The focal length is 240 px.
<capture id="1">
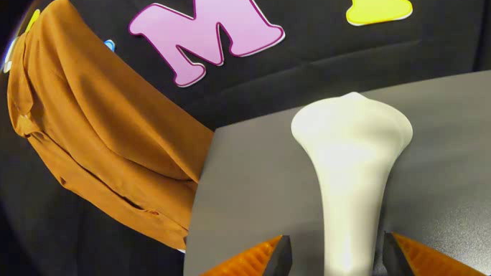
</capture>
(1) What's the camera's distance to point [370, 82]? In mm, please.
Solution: 577
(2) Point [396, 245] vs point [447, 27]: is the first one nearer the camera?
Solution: Yes.
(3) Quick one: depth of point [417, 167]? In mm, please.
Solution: 157
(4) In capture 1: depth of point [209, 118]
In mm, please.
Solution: 821
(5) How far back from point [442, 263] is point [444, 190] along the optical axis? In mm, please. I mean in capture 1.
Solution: 60
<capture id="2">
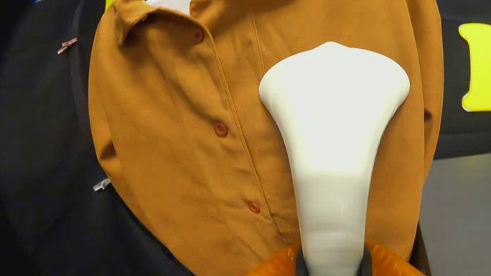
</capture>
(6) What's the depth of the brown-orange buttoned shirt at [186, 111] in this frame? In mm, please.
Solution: 229
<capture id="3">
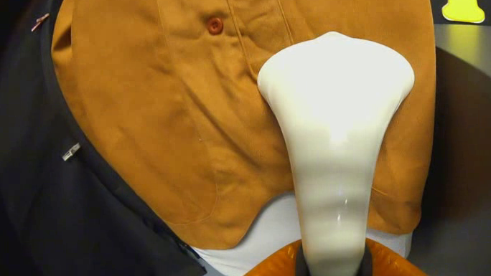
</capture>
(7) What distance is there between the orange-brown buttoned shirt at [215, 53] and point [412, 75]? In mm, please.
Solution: 151
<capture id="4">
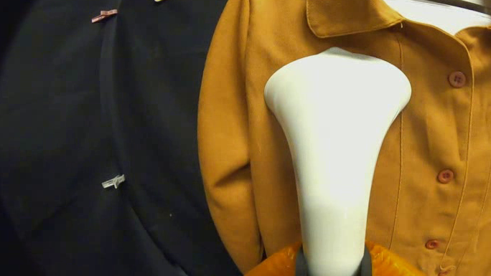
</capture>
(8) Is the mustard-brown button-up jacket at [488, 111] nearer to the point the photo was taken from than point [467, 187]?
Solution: Yes.
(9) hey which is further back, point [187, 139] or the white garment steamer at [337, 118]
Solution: point [187, 139]
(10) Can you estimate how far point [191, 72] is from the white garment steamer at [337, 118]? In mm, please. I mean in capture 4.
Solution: 598
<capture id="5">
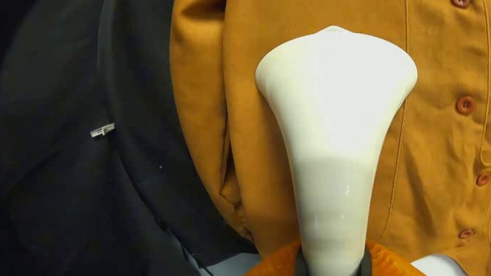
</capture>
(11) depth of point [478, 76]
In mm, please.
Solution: 100
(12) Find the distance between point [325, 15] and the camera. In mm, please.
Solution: 135
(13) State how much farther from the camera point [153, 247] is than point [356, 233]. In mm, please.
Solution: 936
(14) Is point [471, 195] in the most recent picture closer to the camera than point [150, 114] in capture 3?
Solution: Yes.
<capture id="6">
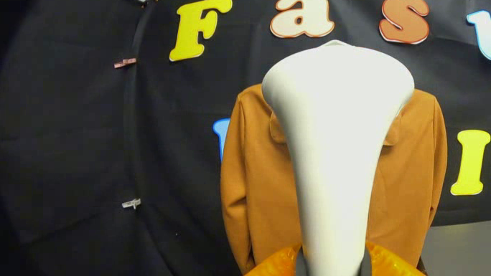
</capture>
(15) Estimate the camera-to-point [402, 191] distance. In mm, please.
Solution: 332
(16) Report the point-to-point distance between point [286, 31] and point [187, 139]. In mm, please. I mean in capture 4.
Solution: 573
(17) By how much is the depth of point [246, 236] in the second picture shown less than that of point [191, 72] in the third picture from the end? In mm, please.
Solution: 379
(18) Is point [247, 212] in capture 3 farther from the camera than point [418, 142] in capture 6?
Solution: No.
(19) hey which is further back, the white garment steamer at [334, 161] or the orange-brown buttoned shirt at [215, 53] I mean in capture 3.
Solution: orange-brown buttoned shirt
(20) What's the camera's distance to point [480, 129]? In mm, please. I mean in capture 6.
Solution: 541
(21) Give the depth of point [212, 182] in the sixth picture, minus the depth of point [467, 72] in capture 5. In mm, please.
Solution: 802
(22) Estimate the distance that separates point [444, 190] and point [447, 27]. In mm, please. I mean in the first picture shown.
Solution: 552
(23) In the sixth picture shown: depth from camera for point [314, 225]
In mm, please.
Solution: 107
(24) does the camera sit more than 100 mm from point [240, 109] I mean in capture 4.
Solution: Yes.
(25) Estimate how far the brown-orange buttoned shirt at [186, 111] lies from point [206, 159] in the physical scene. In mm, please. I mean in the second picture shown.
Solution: 58
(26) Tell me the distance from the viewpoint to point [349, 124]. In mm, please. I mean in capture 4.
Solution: 112
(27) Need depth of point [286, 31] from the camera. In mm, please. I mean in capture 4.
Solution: 174
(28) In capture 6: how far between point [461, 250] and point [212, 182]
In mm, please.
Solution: 840
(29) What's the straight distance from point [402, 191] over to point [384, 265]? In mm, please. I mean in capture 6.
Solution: 321
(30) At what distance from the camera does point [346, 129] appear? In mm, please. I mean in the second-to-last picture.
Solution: 108
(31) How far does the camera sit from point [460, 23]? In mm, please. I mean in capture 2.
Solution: 345
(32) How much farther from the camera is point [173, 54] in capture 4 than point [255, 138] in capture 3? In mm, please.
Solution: 446
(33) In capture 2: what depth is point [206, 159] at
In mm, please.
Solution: 241
